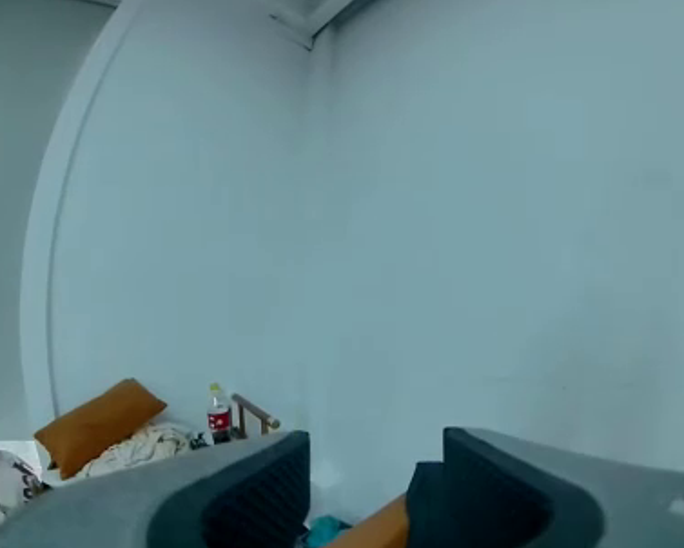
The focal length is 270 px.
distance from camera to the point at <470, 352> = 668 mm
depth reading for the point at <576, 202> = 513 mm
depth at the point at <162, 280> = 895 mm
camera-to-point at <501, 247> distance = 645 mm
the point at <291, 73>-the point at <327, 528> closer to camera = the point at <327, 528>
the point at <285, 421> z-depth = 1111 mm
